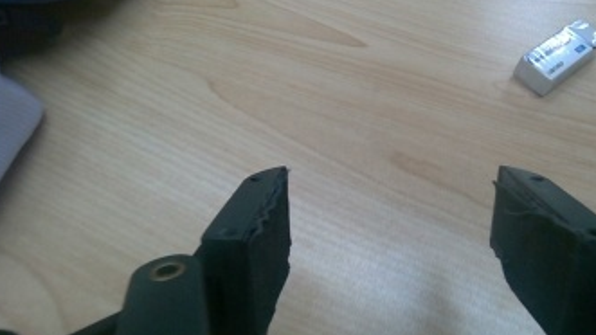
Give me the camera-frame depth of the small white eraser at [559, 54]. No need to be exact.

I'd say 17 centimetres.

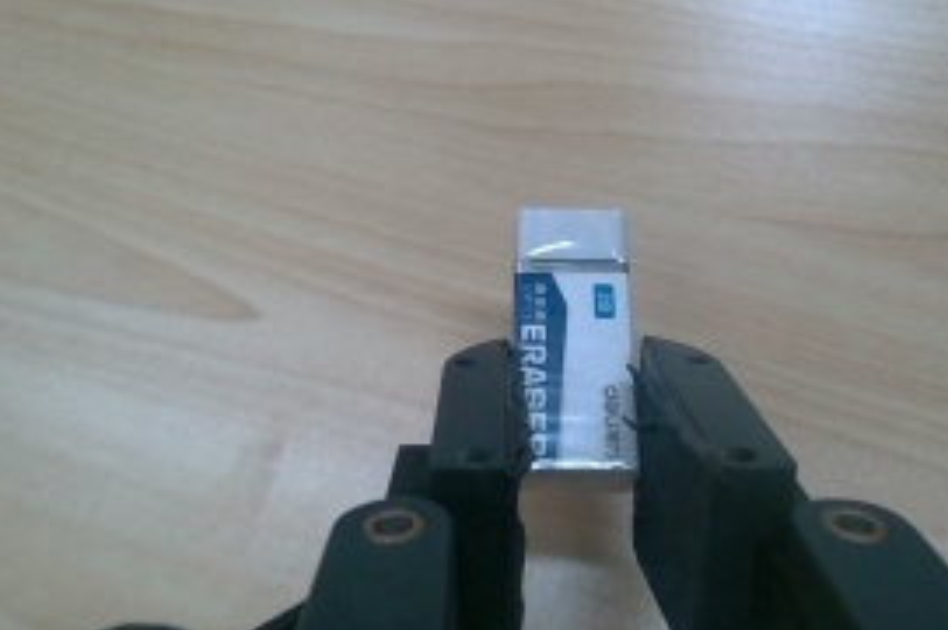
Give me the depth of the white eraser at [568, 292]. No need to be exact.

I'd say 10 centimetres.

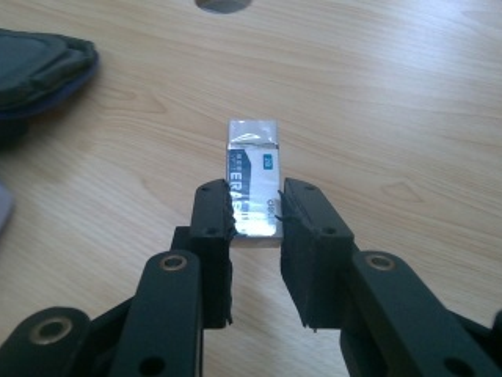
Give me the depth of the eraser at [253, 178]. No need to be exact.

I'd say 11 centimetres.

